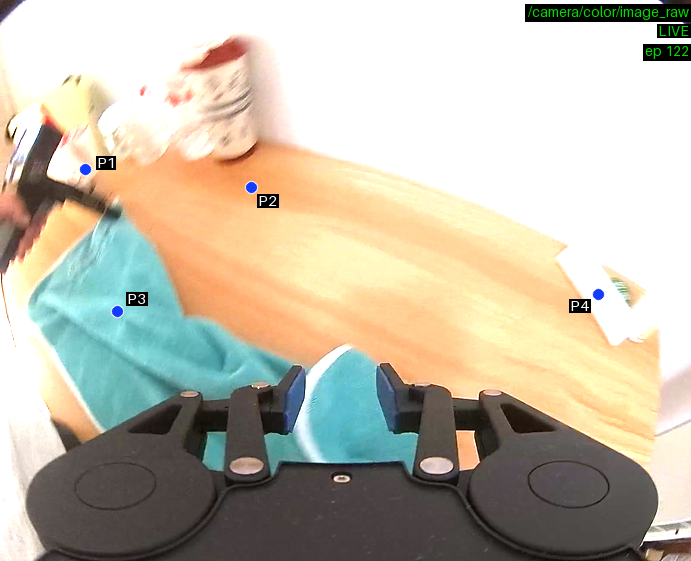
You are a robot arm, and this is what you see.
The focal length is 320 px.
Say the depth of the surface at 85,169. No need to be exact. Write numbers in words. fourteen inches
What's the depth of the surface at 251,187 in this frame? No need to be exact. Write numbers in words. sixteen inches
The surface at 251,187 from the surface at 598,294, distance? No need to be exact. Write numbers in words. eighteen inches
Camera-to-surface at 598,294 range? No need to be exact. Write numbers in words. eleven inches
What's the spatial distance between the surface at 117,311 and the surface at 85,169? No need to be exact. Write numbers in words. eleven inches
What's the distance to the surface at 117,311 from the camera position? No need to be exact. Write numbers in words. eleven inches
